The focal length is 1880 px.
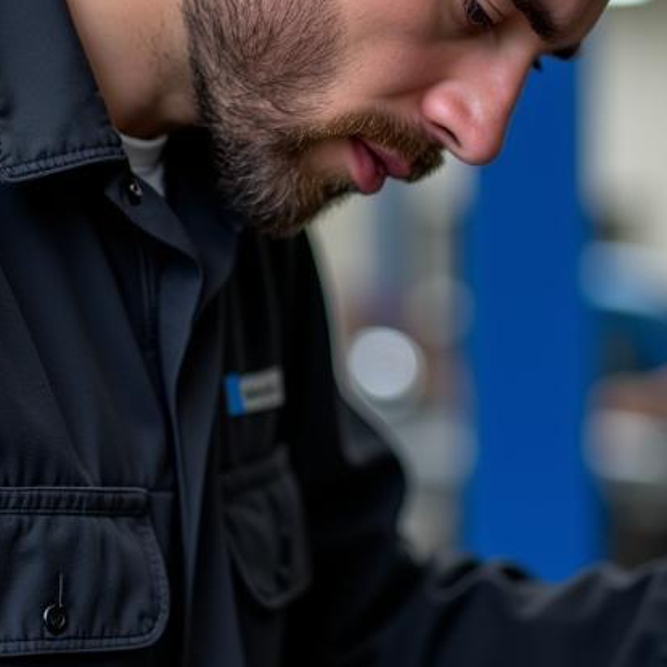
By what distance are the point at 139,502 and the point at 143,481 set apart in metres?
0.02

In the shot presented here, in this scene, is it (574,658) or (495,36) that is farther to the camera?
(574,658)

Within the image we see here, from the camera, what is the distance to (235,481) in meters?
1.28

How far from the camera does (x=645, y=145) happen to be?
15.2 metres

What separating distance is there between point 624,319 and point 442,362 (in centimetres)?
252

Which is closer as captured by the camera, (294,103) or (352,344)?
(294,103)

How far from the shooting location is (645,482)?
6.55m

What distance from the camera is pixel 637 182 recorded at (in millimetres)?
15269

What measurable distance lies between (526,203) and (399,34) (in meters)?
2.02

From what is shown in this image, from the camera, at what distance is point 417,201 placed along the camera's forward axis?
15379 mm

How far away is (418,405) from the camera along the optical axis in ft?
33.3

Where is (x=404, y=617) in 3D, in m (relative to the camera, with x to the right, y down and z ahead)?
(0.06, 0.22, 1.48)

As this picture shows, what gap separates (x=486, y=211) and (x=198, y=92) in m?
1.95

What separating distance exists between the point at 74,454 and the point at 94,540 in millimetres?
50

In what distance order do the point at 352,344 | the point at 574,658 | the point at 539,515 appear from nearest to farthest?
the point at 574,658 < the point at 539,515 < the point at 352,344

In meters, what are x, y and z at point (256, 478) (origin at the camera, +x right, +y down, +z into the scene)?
(-0.05, 0.10, 1.33)

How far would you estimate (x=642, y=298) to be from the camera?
8098 mm

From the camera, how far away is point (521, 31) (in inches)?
45.6

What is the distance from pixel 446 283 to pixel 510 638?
1341cm

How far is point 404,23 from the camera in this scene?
114cm

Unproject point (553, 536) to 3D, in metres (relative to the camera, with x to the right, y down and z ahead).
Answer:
(0.37, 0.34, 3.12)

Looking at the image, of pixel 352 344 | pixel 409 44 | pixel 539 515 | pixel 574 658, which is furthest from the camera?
pixel 352 344

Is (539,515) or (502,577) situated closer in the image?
(502,577)
